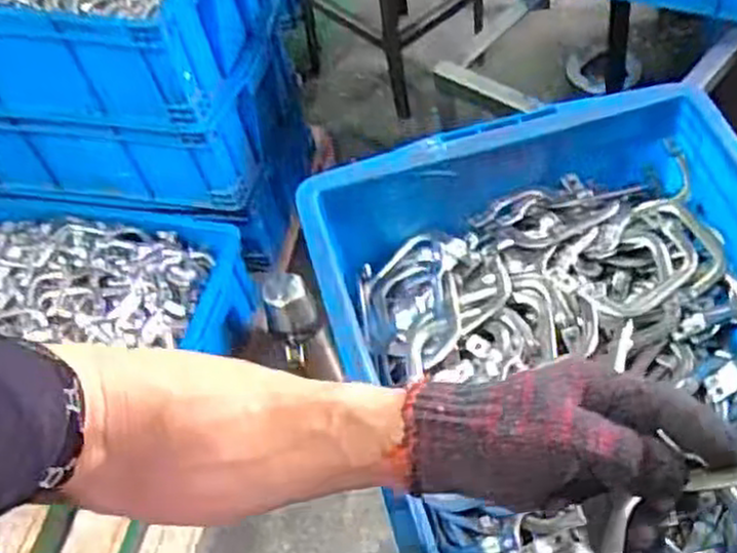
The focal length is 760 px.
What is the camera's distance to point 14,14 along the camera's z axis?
1198 mm

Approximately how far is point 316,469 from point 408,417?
0.057 metres

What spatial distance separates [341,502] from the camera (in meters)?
1.298

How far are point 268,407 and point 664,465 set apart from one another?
0.671ft

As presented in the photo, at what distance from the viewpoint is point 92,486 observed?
1.352 ft

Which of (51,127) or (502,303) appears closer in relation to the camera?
(502,303)

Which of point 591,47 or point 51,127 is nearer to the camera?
point 51,127

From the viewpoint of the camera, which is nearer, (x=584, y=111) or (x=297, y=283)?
(x=584, y=111)

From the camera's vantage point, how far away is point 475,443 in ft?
1.204

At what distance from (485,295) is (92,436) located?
312mm

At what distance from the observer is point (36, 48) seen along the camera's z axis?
1.230 meters

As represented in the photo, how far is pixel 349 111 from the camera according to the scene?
220.0 centimetres

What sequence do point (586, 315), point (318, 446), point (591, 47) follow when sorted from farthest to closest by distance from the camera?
point (591, 47) → point (586, 315) → point (318, 446)

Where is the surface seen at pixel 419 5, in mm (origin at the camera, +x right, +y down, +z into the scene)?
(154, -687, 2133)

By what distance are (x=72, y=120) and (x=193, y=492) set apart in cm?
102.7

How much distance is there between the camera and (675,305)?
559 mm

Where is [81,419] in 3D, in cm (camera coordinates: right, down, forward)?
(-13.4, 7.2, 39.8)

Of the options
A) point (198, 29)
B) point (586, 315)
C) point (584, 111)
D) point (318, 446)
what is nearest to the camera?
point (318, 446)

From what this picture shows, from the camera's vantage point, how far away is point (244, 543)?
51.38 inches

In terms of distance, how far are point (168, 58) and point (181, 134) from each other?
0.142m

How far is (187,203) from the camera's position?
1396 millimetres

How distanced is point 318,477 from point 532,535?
0.695 ft

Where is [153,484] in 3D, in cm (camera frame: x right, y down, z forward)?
(-10.6, 10.9, 40.7)
